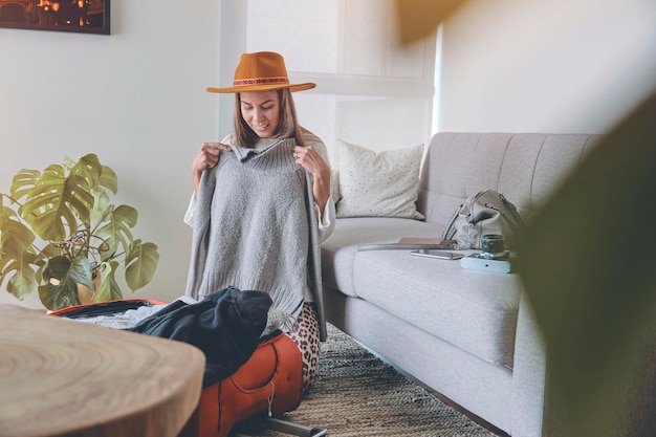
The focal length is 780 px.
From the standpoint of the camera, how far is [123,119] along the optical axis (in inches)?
128

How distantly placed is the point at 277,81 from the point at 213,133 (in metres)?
1.02

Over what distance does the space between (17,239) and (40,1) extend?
94cm

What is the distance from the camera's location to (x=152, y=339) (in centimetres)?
63

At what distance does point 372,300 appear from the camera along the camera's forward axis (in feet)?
7.45

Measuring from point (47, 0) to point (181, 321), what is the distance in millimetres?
1800

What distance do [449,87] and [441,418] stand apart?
6.52 feet

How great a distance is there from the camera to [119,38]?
3.21m

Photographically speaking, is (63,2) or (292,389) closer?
(292,389)

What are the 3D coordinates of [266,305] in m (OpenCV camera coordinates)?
(-0.15, 0.22, 1.96)

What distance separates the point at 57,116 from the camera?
3.15 m

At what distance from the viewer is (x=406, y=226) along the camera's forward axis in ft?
9.32

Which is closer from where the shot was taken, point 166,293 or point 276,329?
point 276,329

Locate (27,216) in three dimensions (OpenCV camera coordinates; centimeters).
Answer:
(-106, -1, 277)

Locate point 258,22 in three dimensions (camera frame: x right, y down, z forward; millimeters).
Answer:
(-302, -850, 3404)

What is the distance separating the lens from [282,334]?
2.08 meters

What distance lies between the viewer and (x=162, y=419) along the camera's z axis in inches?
18.4

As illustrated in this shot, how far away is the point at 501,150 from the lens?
7.57 ft

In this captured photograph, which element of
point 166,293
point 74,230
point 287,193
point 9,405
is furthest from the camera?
point 166,293

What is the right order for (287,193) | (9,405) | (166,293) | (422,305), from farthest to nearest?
(166,293), (287,193), (422,305), (9,405)

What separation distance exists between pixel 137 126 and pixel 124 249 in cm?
52

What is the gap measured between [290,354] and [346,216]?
3.68 feet
